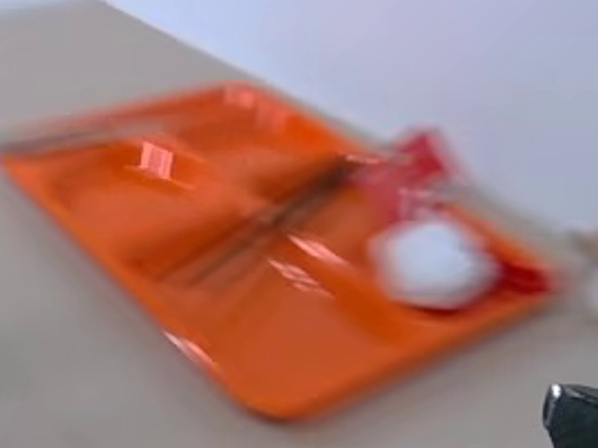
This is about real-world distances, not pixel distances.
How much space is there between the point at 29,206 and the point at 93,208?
0.043 meters

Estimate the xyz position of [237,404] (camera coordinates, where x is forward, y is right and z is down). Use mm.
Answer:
(432, -31, 91)

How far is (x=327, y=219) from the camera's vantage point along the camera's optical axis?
593mm

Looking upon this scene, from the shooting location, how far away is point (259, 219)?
22.92 inches

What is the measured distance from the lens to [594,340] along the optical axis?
510 millimetres

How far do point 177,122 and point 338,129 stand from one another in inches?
5.07

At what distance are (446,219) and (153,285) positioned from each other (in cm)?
18.6

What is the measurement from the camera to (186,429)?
0.415 meters

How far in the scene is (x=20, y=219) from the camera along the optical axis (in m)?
0.557

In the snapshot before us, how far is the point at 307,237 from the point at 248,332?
102mm

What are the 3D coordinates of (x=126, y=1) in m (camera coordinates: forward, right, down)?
(0.900, -0.175, -0.225)

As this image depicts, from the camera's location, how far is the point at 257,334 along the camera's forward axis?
1.597ft

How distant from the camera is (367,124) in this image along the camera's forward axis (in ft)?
2.400

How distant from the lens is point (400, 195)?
1.940ft

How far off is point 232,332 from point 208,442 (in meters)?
0.088

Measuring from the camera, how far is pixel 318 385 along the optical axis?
450mm

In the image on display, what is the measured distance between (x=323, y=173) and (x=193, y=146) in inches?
3.86

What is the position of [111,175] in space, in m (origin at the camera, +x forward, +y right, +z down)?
(0.621, -0.134, -0.035)
